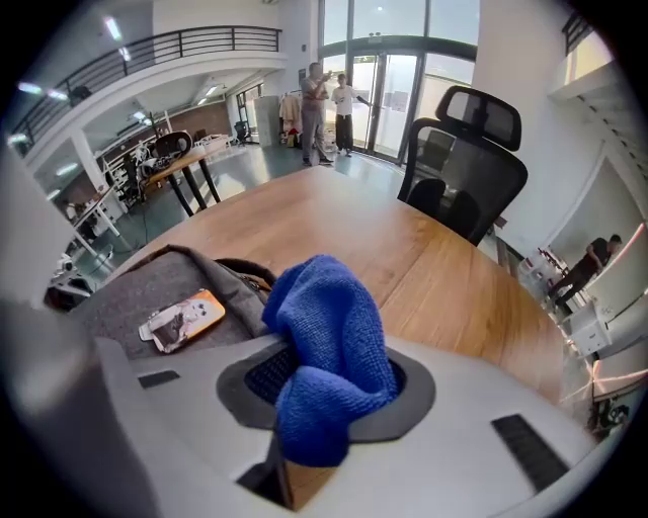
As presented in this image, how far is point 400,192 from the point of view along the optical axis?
676 mm

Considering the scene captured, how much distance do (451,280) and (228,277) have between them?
1.159 feet

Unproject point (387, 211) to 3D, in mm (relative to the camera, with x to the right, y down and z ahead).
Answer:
(157, -110, 365)

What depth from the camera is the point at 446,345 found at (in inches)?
6.54

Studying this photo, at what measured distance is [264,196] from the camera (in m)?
0.399

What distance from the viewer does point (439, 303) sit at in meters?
0.210

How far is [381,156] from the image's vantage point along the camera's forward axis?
122.70 inches

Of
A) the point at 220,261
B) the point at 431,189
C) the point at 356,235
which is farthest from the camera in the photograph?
the point at 431,189

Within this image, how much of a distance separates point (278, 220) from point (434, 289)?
1.104 feet

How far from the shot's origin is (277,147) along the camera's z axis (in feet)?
12.995

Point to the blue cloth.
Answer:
(330, 353)

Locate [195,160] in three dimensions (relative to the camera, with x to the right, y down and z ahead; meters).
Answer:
(-1.169, -0.863, 1.016)

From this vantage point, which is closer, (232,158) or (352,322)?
(352,322)

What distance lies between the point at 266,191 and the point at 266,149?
187.83 inches

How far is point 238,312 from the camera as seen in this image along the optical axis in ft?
0.436

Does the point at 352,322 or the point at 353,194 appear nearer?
the point at 352,322

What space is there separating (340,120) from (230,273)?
414.3 cm

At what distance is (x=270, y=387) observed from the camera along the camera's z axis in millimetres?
66
